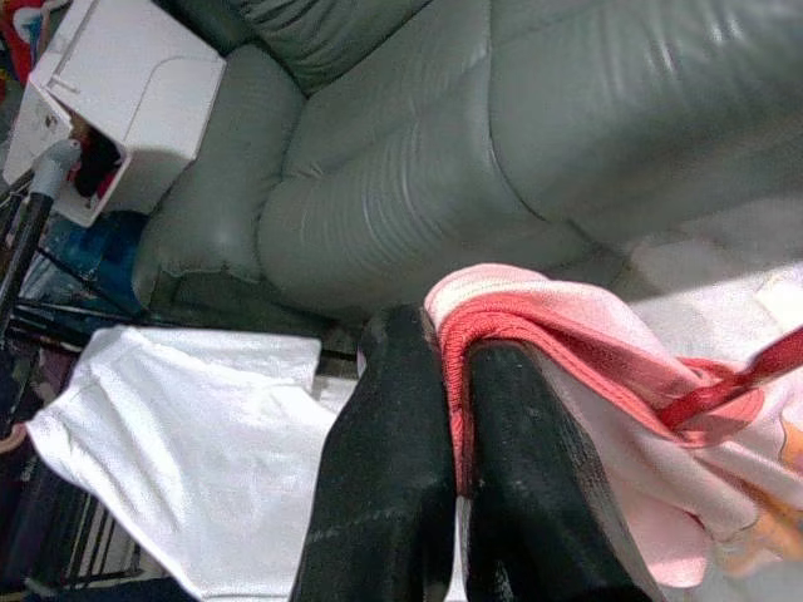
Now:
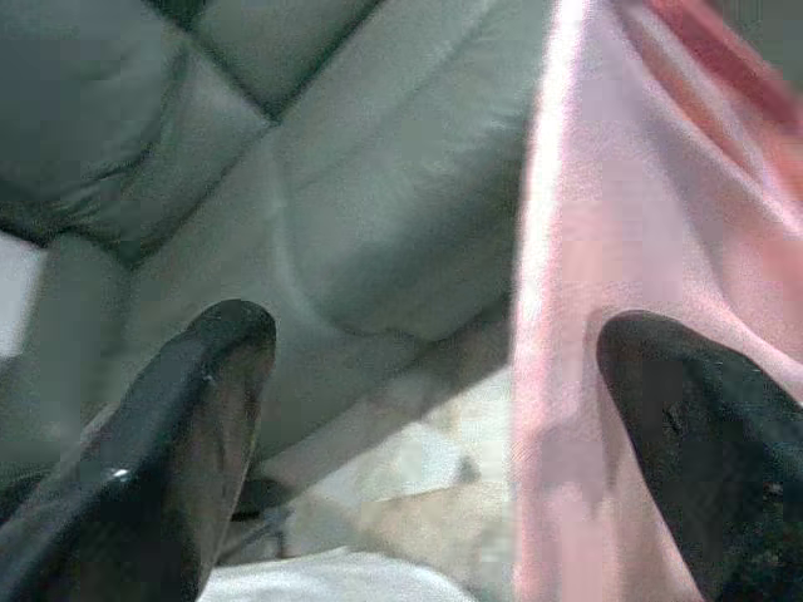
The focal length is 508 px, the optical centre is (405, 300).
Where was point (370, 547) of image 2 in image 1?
hidden
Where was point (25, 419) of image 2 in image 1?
[197, 223]
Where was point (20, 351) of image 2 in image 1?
[195, 156]
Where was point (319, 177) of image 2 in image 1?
[542, 25]
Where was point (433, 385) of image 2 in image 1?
hidden
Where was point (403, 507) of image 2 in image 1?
hidden
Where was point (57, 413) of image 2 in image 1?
[224, 224]
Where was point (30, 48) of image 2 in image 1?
out of view
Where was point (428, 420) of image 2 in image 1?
hidden
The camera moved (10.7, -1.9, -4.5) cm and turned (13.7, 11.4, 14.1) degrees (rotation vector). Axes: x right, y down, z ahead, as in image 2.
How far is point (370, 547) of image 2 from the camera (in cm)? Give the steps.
Match in image 1: hidden, so can't triangulate
Depth by eye: about 99.8 cm
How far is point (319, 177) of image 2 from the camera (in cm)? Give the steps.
Match in image 1: (542, 25)
Lens distortion: small
Corrected for the turn = (542, 25) rotated by (-13.7, -11.4, -14.1) degrees = (382, 160)
Shift in x = 382 - 319 = 63 px
Pixels from centre = 382 - 405 = -23 px
Depth = (focal length * move right - pixels from centre * move ahead) / shift = (508 * 10.7 - (-23) * (-4.5)) / 63 = (5435.6 - 103.5) / 63 = 5332.1 / 63 = 84.6 cm
